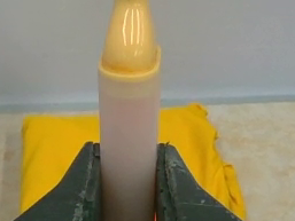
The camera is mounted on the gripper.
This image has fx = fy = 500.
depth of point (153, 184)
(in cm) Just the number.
12.9
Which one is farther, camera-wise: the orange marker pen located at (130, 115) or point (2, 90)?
point (2, 90)
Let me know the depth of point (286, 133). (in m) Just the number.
0.807
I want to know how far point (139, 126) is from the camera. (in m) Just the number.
0.117
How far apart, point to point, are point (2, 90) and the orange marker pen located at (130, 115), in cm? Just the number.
70.6
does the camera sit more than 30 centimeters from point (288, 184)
yes
